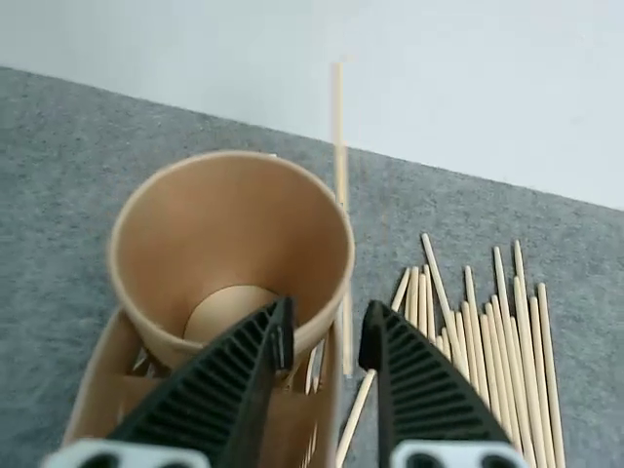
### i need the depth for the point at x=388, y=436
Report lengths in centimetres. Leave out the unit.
8.2

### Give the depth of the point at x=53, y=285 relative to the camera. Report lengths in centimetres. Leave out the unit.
31.6

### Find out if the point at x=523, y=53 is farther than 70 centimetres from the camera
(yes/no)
no

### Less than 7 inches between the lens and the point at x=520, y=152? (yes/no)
no

